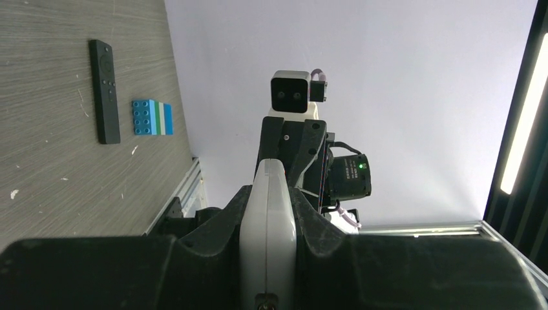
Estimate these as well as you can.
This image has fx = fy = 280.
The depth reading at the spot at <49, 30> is 32.6 cm.
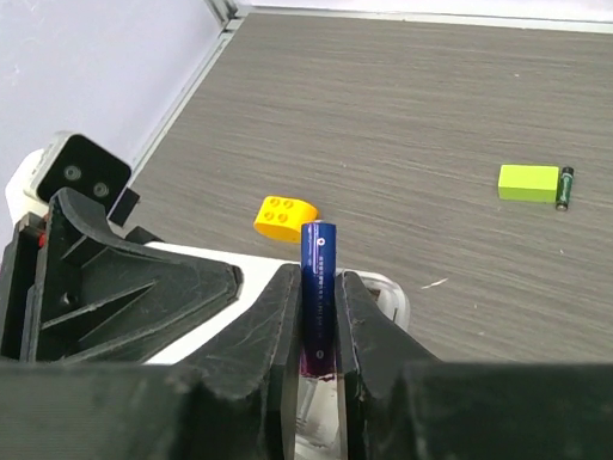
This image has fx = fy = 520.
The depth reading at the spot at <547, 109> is 51.2 cm.
